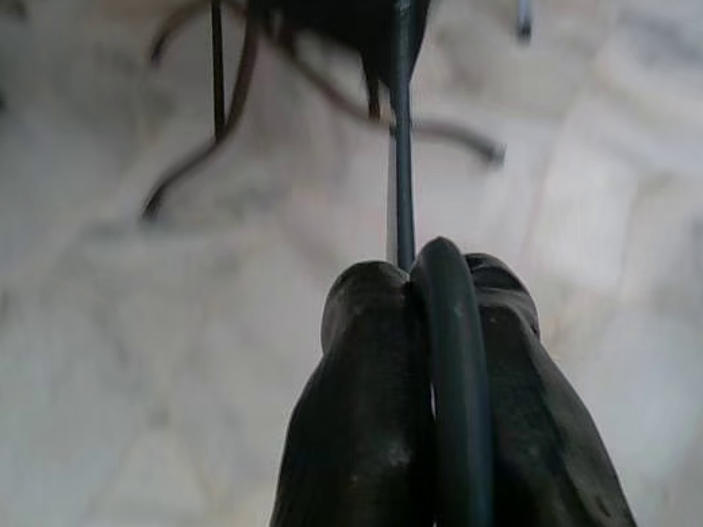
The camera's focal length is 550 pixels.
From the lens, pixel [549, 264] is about 81.6 cm away.
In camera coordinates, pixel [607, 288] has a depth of 78.8 cm.
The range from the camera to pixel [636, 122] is 89.6 cm.
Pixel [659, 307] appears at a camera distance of 76.6 cm.
